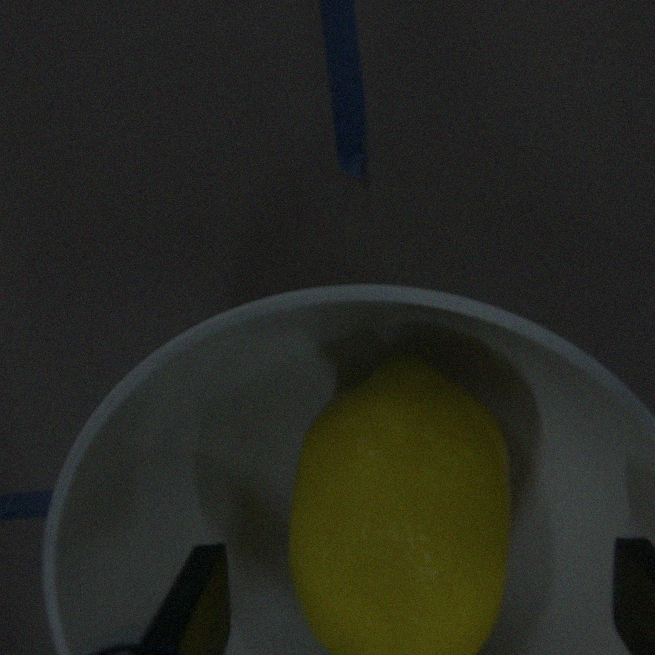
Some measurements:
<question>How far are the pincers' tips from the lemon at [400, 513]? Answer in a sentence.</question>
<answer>Distance is 1.5 cm.</answer>
